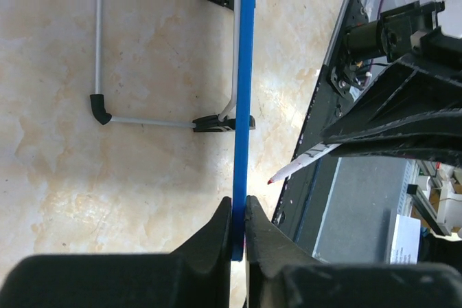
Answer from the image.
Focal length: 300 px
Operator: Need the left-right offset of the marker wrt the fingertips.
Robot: 0.067 m right
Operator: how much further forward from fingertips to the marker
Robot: approximately 0.085 m
